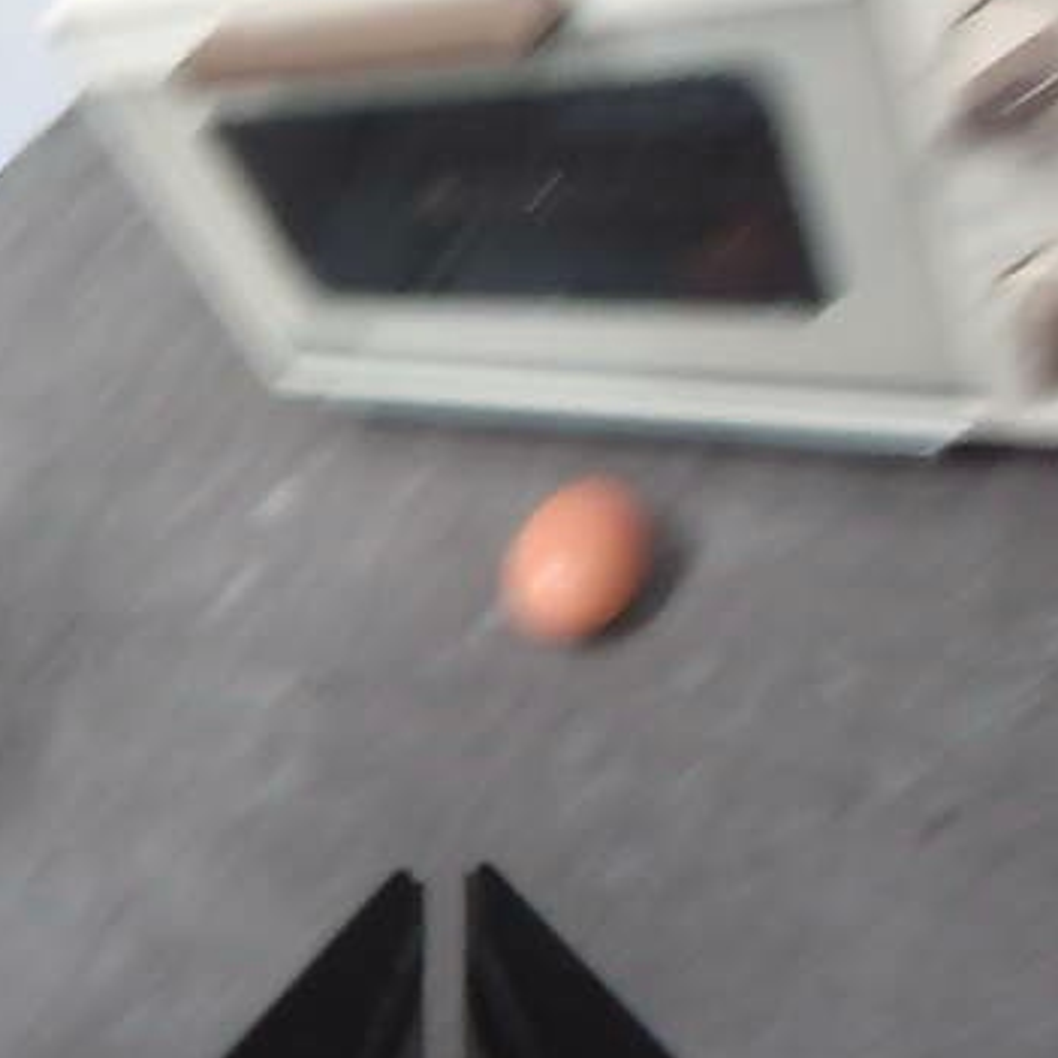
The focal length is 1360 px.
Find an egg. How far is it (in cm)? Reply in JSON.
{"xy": [577, 565], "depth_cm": 43.5}
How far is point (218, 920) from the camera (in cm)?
43.7
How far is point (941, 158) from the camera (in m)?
0.35
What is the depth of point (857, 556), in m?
0.43
